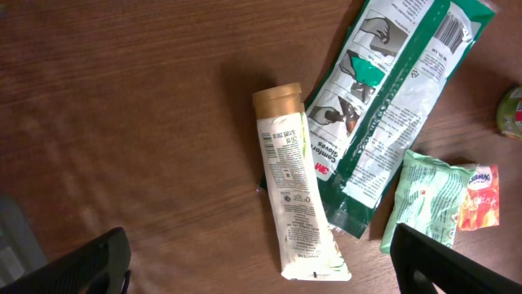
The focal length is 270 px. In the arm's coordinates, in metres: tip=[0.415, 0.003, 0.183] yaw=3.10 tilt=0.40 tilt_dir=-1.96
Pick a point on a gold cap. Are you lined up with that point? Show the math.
Gold cap: at (276, 101)
Where the gripper would land: (235, 164)
Gap right in the image ~ 0.033 m
Gap up in the image ~ 0.062 m
Image right, in the arm's axes = (cos(yaw), sin(yaw)) = (cos(3.10), sin(3.10)) = (-0.999, 0.042)
Image up, in the arm's axes = (-sin(yaw), cos(yaw)) = (-0.042, -0.999)
Move = gap right * image right + gap up * image up = 0.033 * (-0.999, 0.042) + 0.062 * (-0.042, -0.999) = (-0.036, -0.061) m
Target = tip + move = (0.415, 0.003) + (-0.036, -0.061) = (0.379, -0.058) m
Distance to move = sqrt((-0.036)**2 + (-0.061)**2) = 0.071 m
Lined up (within 0.02 m)? 0.071 >= 0.02, so no
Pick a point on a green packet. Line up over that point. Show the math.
Green packet: at (432, 189)
Where the gripper would land: (235, 164)
Gap right in the image ~ 0.214 m
Gap up in the image ~ -0.027 m
Image right, in the arm's axes = (cos(yaw), sin(yaw)) = (cos(3.10), sin(3.10)) = (-0.999, 0.042)
Image up, in the arm's axes = (-sin(yaw), cos(yaw)) = (-0.042, -0.999)
Move = gap right * image right + gap up * image up = 0.214 * (-0.999, 0.042) + (-0.027) * (-0.042, -0.999) = (-0.213, 0.036) m
Target = tip + move = (0.415, 0.003) + (-0.213, 0.036) = (0.202, 0.039) m
Distance to move = sqrt((-0.213)**2 + 0.036**2) = 0.216 m
Lined up before moving (within 0.02 m)? 0.216 >= 0.02, so no
